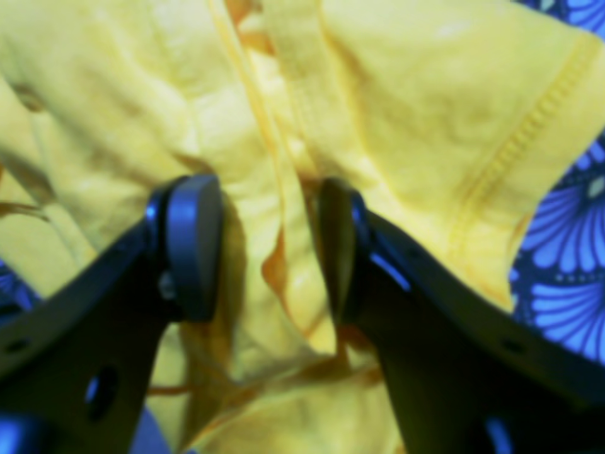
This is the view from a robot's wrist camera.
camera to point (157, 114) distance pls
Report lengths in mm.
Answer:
101
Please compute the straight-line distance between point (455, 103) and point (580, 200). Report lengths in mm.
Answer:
47
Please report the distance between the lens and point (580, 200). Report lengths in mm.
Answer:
105
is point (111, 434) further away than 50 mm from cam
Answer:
Yes
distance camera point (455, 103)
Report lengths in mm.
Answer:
94
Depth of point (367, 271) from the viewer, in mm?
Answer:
86
